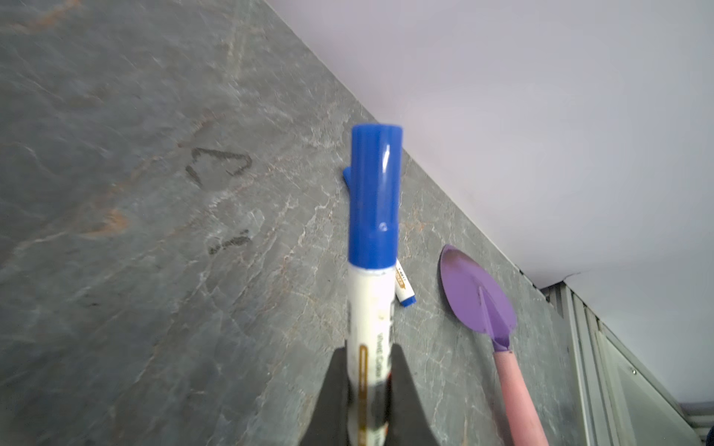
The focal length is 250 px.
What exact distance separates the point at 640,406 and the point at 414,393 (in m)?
0.489

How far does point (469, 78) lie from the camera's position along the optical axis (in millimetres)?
326

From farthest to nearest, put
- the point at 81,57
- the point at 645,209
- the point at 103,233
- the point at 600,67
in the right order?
1. the point at 645,209
2. the point at 600,67
3. the point at 81,57
4. the point at 103,233

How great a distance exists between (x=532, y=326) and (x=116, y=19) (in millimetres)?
501

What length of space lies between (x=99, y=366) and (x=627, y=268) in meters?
0.569

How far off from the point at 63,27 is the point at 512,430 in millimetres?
433

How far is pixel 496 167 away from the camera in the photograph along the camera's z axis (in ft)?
1.175

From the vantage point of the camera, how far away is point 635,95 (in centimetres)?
27.3

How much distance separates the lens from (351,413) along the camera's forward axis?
0.064m

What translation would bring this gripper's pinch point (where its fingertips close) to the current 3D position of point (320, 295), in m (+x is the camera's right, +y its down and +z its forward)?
(-0.029, 0.000, 0.086)

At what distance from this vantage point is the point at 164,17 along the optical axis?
23.8cm

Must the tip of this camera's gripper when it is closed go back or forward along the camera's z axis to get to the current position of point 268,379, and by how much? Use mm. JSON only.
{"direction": "forward", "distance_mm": 45}

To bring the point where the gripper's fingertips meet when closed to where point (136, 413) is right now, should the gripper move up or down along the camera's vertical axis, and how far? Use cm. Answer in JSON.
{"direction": "down", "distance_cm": 2.8}

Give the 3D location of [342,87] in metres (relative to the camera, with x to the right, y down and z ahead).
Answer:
(-0.028, -0.174, 0.355)

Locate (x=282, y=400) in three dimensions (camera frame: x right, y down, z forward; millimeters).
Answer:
(-44, 93, 138)

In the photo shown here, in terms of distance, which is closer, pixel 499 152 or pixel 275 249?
pixel 275 249

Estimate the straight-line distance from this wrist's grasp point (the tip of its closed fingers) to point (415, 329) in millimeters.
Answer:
127

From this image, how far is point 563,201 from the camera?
353 millimetres

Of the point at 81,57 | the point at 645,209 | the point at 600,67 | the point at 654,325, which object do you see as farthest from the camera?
the point at 654,325

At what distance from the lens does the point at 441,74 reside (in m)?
0.335

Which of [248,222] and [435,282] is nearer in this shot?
[248,222]

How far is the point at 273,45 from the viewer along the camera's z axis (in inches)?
12.38

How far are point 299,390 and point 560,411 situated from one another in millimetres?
273

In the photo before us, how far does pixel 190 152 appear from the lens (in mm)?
183

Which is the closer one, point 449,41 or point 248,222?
point 248,222

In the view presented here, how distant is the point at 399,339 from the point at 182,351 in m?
0.141

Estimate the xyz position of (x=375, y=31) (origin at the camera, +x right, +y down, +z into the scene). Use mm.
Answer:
(19, -240, 343)
